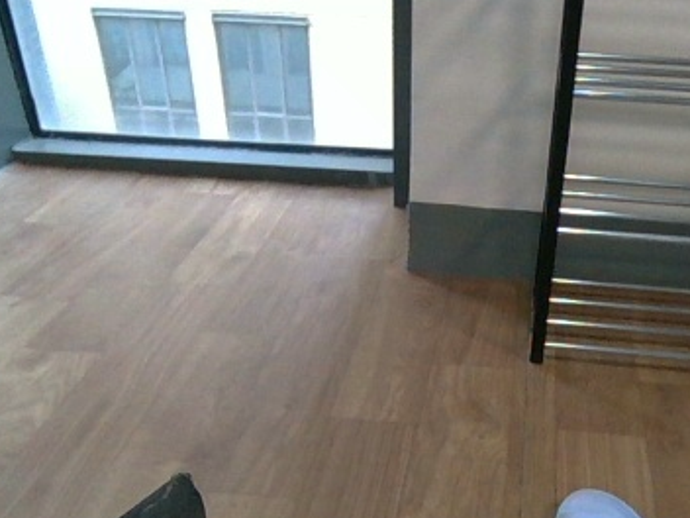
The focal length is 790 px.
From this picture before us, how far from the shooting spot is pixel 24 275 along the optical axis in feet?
4.241

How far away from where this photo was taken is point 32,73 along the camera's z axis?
6.073ft

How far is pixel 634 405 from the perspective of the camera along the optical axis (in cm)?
86.5

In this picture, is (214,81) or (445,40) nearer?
(445,40)

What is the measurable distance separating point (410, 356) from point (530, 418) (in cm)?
19.6

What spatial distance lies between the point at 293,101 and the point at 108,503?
4.565ft

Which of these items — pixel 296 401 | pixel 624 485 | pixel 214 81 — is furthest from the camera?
pixel 214 81

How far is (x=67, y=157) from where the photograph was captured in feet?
5.709

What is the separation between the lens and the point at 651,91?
922mm

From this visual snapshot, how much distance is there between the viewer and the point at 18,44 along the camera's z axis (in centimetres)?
179.1

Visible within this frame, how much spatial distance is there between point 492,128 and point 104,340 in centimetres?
60.3

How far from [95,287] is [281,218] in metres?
0.356

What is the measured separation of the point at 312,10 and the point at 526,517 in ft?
4.821

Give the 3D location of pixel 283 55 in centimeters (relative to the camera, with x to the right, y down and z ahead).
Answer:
(-14.3, -48.9, 199.4)

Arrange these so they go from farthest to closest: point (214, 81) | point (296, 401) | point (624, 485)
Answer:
point (214, 81) → point (296, 401) → point (624, 485)

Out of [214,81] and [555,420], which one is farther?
[214,81]

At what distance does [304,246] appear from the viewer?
133.8 cm

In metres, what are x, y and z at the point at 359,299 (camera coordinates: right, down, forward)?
(0.024, 0.060, 1.153)

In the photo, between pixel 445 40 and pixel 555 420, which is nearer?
pixel 555 420

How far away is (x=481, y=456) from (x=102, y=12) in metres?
1.677

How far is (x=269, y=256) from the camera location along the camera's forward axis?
130.6 centimetres

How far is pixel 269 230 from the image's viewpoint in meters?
1.397

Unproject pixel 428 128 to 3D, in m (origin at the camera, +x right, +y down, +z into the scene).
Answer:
(0.121, -0.183, 1.126)
